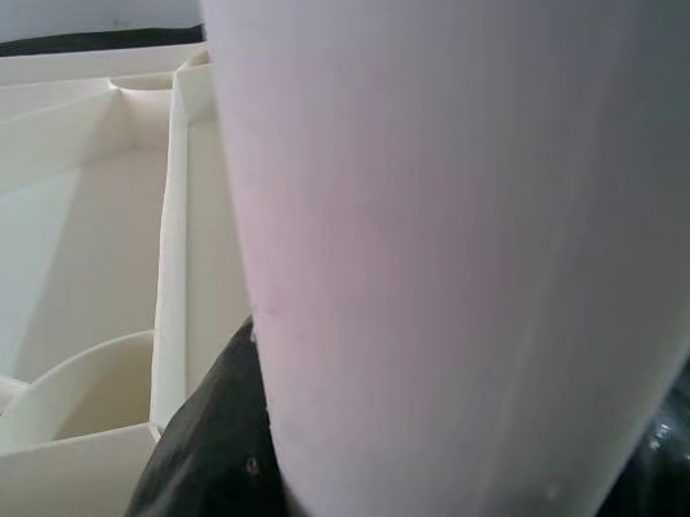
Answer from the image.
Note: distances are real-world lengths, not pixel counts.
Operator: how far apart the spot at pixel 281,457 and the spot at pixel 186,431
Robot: About 0.012 metres
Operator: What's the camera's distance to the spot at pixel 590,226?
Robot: About 0.044 metres
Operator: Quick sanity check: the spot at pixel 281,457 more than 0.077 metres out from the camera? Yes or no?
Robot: No
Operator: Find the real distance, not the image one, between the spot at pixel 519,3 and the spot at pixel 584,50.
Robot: About 0.006 metres
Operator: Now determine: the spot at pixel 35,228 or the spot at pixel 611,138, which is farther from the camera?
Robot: The spot at pixel 35,228
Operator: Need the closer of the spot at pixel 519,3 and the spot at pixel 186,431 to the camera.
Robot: The spot at pixel 519,3
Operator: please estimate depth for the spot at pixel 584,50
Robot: About 0.038 metres
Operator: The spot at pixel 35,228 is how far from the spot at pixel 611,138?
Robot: About 0.251 metres
